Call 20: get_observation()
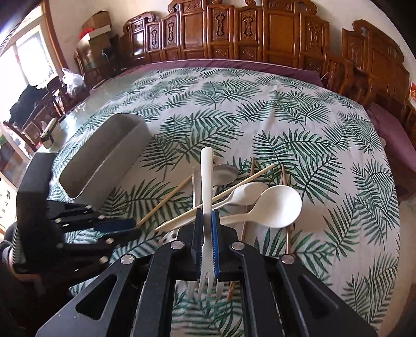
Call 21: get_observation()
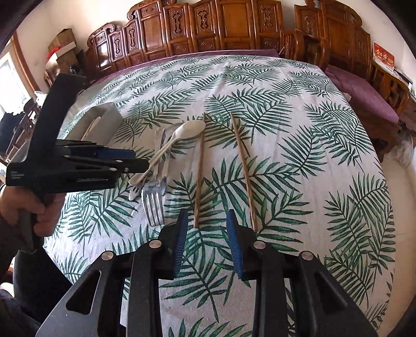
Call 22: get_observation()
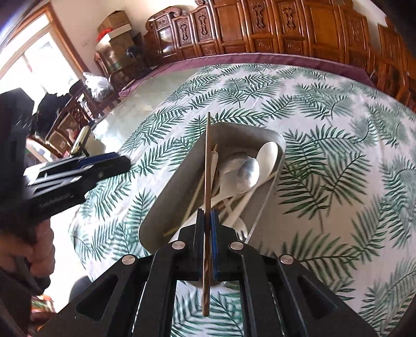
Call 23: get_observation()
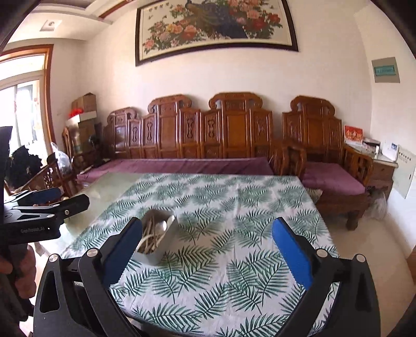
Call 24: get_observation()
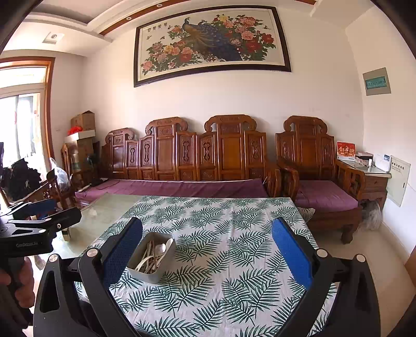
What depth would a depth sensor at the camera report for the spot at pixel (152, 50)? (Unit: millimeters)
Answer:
1424
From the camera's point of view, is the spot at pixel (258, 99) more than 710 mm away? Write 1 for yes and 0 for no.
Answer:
1
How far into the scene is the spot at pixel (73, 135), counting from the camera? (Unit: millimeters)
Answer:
1528
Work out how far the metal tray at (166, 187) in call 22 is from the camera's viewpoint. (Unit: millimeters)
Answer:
200
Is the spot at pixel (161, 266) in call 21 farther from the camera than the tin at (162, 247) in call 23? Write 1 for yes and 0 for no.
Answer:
0
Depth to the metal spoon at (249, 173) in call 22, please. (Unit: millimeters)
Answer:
205
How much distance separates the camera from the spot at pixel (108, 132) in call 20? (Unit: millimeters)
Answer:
315
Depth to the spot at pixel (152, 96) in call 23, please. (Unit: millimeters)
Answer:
1589
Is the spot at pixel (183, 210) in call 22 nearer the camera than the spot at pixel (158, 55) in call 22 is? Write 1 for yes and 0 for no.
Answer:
1
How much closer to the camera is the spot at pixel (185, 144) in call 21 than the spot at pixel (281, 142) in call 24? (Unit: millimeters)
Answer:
1197
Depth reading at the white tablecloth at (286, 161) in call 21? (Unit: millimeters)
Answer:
203
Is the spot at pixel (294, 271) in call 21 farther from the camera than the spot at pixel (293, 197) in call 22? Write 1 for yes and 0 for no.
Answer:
0
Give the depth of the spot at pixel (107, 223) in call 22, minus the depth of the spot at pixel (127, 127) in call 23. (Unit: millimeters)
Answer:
-1472
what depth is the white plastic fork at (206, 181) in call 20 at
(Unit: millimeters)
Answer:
137
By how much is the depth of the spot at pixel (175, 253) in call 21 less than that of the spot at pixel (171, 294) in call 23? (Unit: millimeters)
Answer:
235
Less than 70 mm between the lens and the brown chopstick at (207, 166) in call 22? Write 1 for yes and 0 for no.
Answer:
0
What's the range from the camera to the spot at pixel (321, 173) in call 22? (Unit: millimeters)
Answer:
197
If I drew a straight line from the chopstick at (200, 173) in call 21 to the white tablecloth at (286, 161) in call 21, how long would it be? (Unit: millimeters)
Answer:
121
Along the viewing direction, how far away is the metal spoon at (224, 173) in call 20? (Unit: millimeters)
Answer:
239
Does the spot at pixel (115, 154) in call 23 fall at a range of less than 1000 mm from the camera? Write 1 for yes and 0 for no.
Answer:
0
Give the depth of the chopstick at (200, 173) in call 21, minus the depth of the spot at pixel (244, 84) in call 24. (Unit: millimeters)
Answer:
-1201
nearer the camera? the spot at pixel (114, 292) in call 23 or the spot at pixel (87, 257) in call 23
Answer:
spot at pixel (87, 257) in call 23
